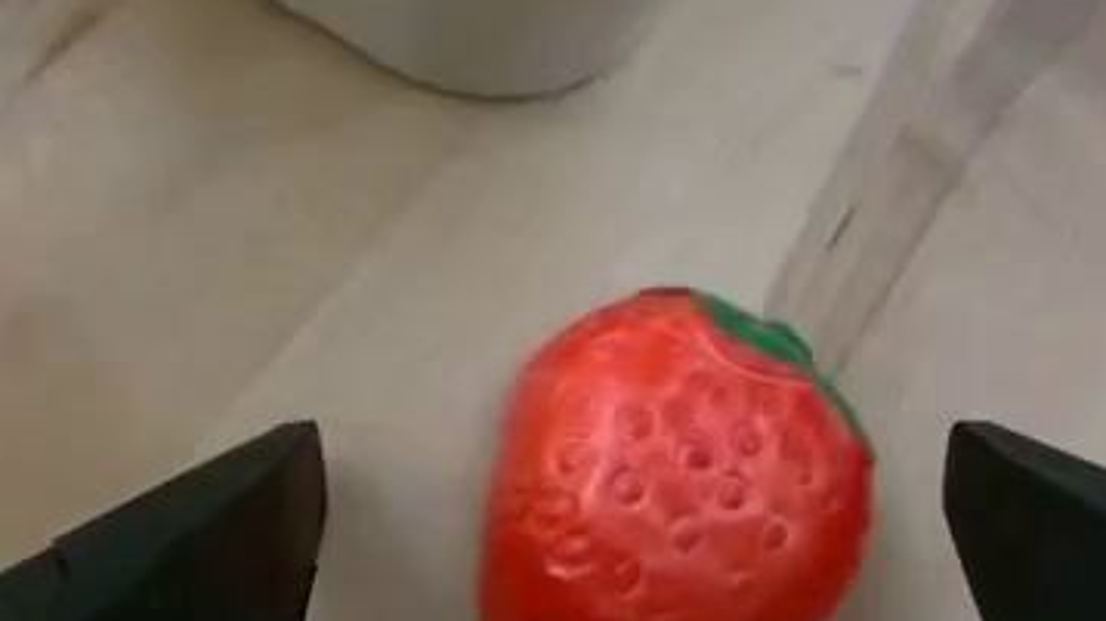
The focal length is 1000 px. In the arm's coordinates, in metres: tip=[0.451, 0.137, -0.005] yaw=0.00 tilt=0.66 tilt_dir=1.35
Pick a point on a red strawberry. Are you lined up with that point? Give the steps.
Red strawberry: at (671, 489)
Where the gripper would land if it went straight down: (641, 459)
Offset right in the image ≈ -0.001 m
Offset up in the image ≈ -0.005 m
Image right, in the arm's axes = (cos(yaw), sin(yaw)) = (cos(0.00), sin(0.00)) = (1.000, 0.000)
Image up, in the arm's axes = (-sin(yaw), cos(yaw)) = (0.000, 1.000)
Move = offset right × image right + offset up × image up = -0.001 × (1.000, 0.000) + (-0.005) × (0.000, 1.000) = (-0.001, -0.005) m
Target = tip + move = (0.451, 0.137) + (-0.001, -0.005) = (0.450, 0.132) m
Length of the move = √((-0.001)² + (-0.005)²) = 0.005 m
Lined up (within 0.02 m)? 0.005 < 0.02, so yes
